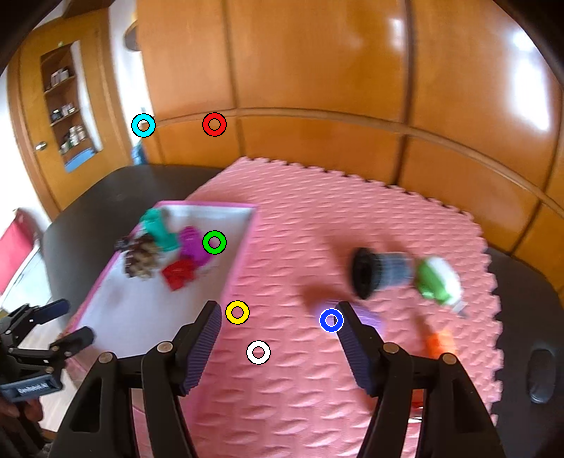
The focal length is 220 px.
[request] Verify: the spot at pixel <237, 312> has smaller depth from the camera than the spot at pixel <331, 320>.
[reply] No.
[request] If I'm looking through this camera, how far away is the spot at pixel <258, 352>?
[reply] 194 millimeters.
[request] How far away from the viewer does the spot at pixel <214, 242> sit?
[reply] 299 millimeters.
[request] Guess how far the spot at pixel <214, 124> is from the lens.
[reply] 498 millimeters.
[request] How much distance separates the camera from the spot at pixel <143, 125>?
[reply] 644 millimeters.
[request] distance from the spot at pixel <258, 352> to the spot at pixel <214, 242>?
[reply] 167 millimeters.
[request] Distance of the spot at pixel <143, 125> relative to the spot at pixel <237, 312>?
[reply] 846 millimeters.
